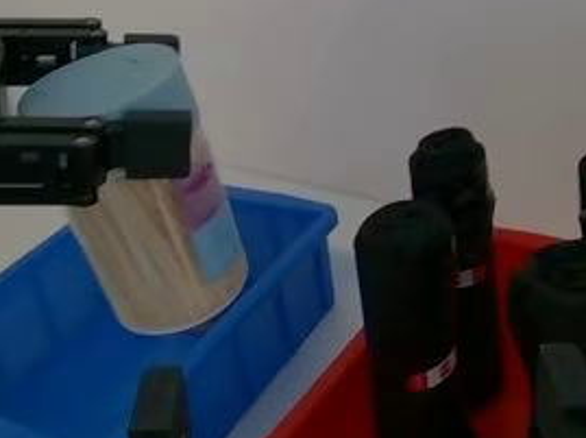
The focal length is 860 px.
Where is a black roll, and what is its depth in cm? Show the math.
Location: (406, 266)
Endpoints: (371, 361), (455, 353)
Apparent size = sqrt((455 - 371)^2 + (361 - 353)^2) = 84 px
True size: about 3.7 cm
Depth = focal length * true size / apparent size = 860 * 3.7 / 84 = 37.9 cm
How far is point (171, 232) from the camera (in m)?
0.256
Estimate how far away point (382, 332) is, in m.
0.367
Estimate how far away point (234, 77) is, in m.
0.718
